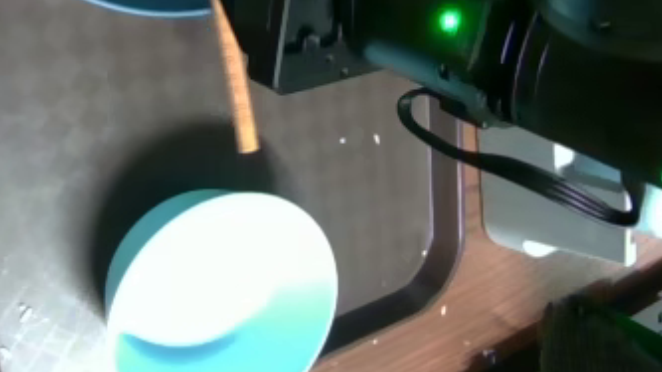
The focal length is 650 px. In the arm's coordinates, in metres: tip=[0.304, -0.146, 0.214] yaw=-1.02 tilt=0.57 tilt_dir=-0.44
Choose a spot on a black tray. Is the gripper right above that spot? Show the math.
Black tray: pixel (64, 94)
Going straight down, the gripper lands at: (3, 111)
Gap right in the picture ≈ 0.028 m
Gap up in the picture ≈ 0.007 m
Picture right, in the arm's axes = (cos(yaw), sin(yaw)) = (cos(-1.02), sin(-1.02)) = (0.523, -0.852)
Picture up, in the arm's axes = (-sin(yaw), cos(yaw)) = (0.852, 0.523)
Move = gap right × picture right + gap up × picture up = 0.028 × (0.523, -0.852) + 0.007 × (0.852, 0.523) = (0.021, -0.020) m
New position = tip + move = (0.304, -0.146) + (0.021, -0.020) = (0.325, -0.166) m
Distance to move = √(0.021² + (-0.020)²) = 0.029 m
Lined up (within 0.02 m)? 0.029 ≥ 0.02, so no
